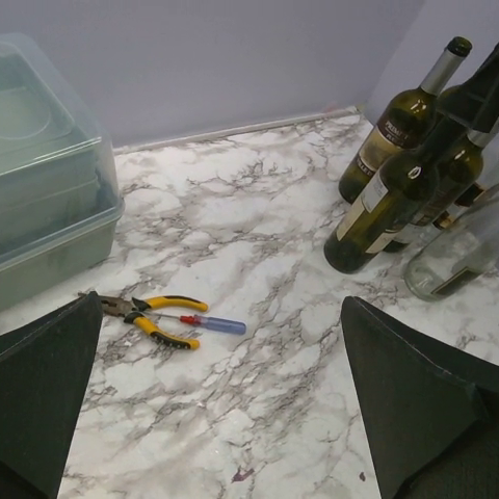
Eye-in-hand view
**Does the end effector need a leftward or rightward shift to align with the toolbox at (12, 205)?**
Left

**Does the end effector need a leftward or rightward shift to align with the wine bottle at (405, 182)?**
Right

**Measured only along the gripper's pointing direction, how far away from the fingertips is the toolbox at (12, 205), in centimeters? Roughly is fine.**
19 centimeters

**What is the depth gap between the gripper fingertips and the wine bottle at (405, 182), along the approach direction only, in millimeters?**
296 millimeters

